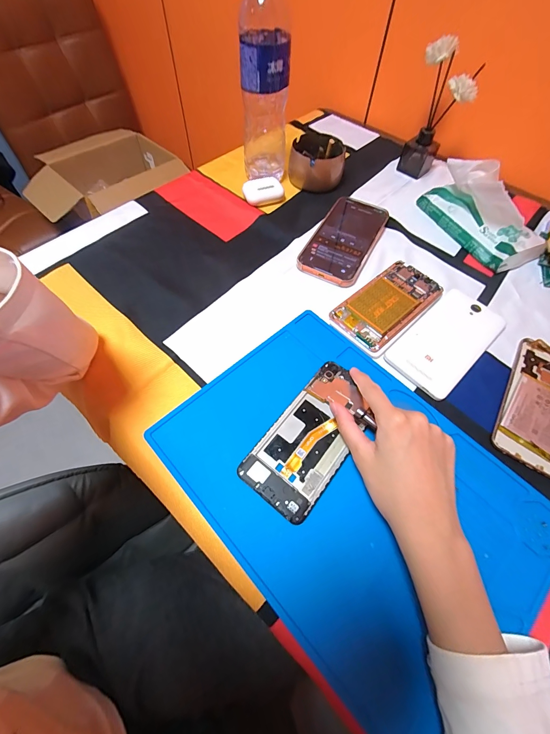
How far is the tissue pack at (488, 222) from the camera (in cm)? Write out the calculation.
Edges: (447, 160), (544, 251)
Real span ~ 18.3 cm
Span in the image = sqrt((544 - 447)**2 + (251 - 160)**2) = 133 px
Focal length ~ 310 px
Depth = focal length * real span / span in the image = 310 * 18.3 / 133 = 42.7 cm
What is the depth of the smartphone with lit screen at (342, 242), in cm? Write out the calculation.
Edges: (364, 202), (321, 279)
Real span ~ 12.3 cm
Span in the image = sqrt((364 - 321)**2 + (279 - 202)**2) = 88 px
Depth = focal length * real span / span in the image = 310 * 12.3 / 88 = 43.3 cm
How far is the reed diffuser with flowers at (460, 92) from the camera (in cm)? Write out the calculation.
Edges: (453, 35), (418, 178)
Real span ~ 23.1 cm
Span in the image = sqrt((453 - 418)**2 + (178 - 35)**2) = 147 px
Depth = focal length * real span / span in the image = 310 * 23.1 / 147 = 48.7 cm
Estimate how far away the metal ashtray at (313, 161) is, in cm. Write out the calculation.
Edges: (316, 132), (316, 192)
Real span ~ 9.6 cm
Span in the image = 192 - 132 = 60 px
Depth = focal length * real span / span in the image = 310 * 9.6 / 60 = 49.6 cm
